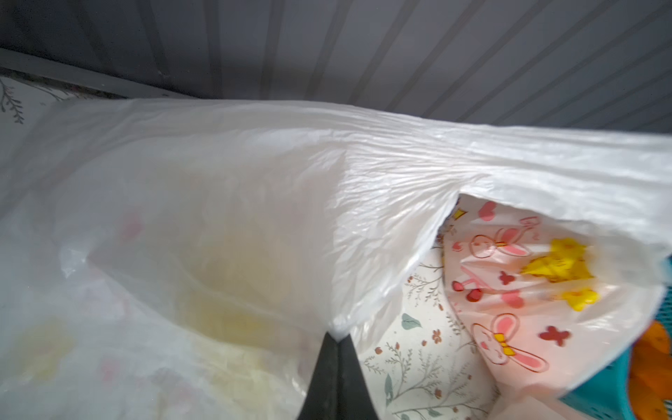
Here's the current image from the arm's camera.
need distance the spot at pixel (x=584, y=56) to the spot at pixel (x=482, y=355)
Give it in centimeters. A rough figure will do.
37 centimeters
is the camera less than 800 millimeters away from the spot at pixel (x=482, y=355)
yes
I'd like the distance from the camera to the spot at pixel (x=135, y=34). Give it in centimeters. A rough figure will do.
24 centimeters
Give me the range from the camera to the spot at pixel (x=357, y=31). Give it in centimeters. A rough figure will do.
24 centimeters
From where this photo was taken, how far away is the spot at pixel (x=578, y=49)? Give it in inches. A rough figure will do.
10 inches
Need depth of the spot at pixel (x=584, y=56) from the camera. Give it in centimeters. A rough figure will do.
27 centimeters
